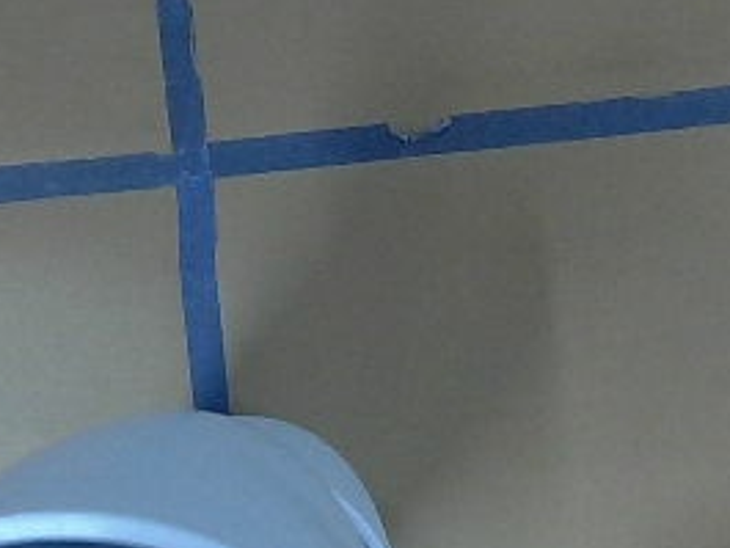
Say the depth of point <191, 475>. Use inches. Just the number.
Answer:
7.2
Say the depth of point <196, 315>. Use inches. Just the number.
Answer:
13.6
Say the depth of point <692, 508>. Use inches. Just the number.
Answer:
13.7
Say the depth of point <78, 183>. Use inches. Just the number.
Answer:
13.6
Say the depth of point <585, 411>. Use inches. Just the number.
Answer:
13.7
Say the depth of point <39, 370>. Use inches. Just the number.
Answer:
13.7
